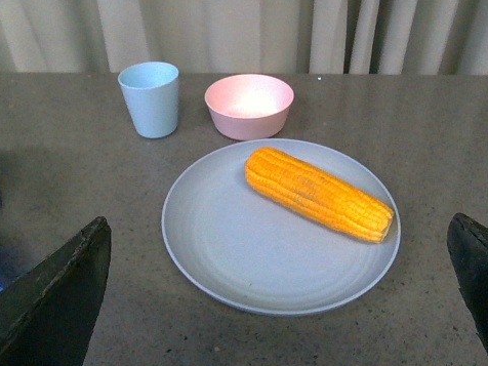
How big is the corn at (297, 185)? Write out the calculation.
Actual size ≈ 15.5 cm
Endpoints: (247, 160), (387, 230)
Apparent size = sqrt((387 - 247)^2 + (230 - 160)^2) = 157 px
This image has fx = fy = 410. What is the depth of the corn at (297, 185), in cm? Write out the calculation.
Depth = focal length * actual size / apparent size = 410 * 15.5 / 157 = 40.5 cm
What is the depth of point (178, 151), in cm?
53.0
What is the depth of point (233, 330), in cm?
32.0
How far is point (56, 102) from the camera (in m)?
0.648
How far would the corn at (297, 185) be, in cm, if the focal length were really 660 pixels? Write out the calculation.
Depth = focal length * actual size / apparent size = 660 * 15.5 / 157 = 65.2 cm
